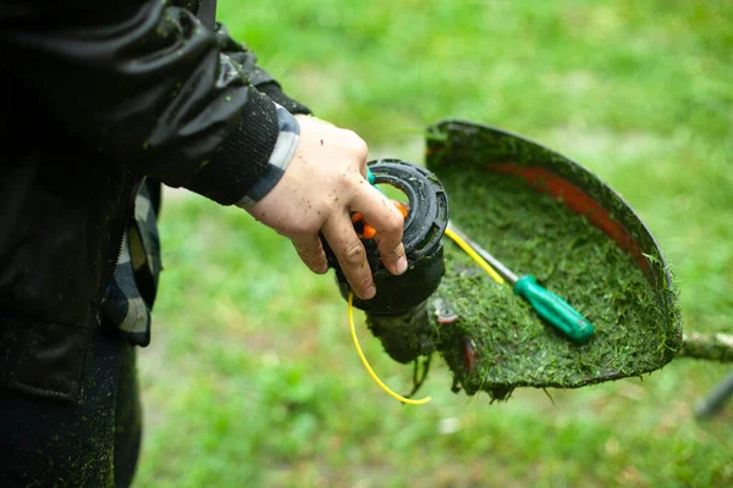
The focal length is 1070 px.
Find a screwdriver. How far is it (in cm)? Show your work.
Position in the image: (535, 295)
Opposite edges: (448, 227), (590, 337)
Size in the image = √((590 − 448)² + (337 − 227)²) = 180 px
Physical size ≈ 16.2 cm
Depth = focal length × physical size ÷ size in the image = 1070 × 16.2 ÷ 180 = 96.3 cm
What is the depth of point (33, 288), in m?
0.78
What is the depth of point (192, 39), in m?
0.75
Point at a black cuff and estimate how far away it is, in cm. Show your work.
Position in the image: (241, 154)
Opposite edges: (213, 199), (271, 100)
Size in the image = √((271 − 213)² + (199 − 100)²) = 115 px
Physical size ≈ 8.3 cm
Depth = focal length × physical size ÷ size in the image = 1070 × 8.3 ÷ 115 = 77.2 cm
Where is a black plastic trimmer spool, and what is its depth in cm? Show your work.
Position in the image: (422, 259)
Opposite edges: (395, 359), (414, 166)
Size in the image = √((414 − 395)² + (359 − 166)²) = 194 px
Physical size ≈ 16.2 cm
Depth = focal length × physical size ÷ size in the image = 1070 × 16.2 ÷ 194 = 89.4 cm
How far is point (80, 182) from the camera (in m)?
0.79
